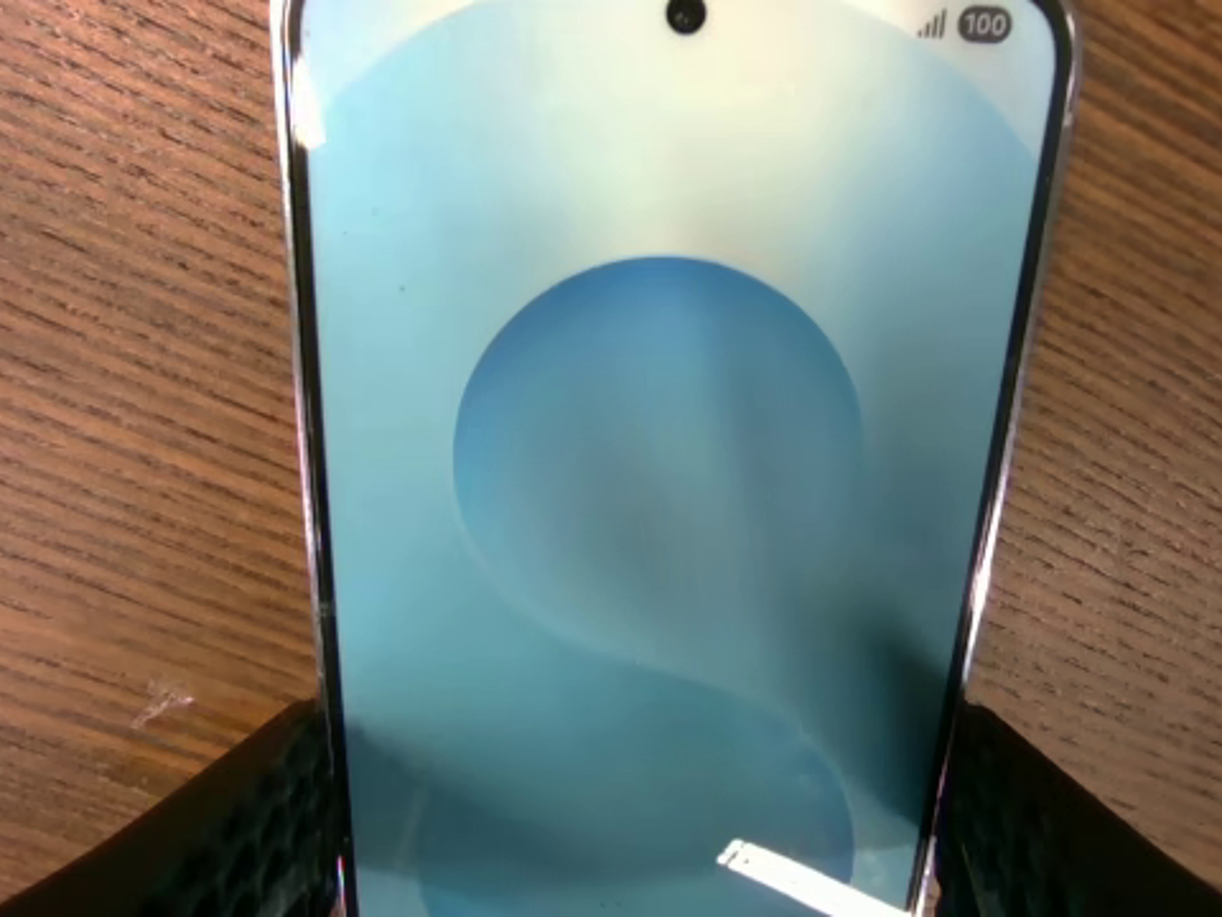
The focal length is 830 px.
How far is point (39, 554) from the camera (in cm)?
8.9
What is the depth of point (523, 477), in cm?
7.7
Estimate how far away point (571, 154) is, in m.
0.07
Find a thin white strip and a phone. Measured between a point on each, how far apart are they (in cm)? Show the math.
Thin white strip: pixel (752, 862), depth: about 9.4 cm
Phone: pixel (668, 215), depth: about 7.1 cm
Difference across the image: about 6.8 cm
Depth difference = 9.4 - 7.1 = 2.3 cm
Total distance = sqrt(difference across the image^2 + depth difference^2) = sqrt(6.8^2 + 2.3^2) = 7.2 cm
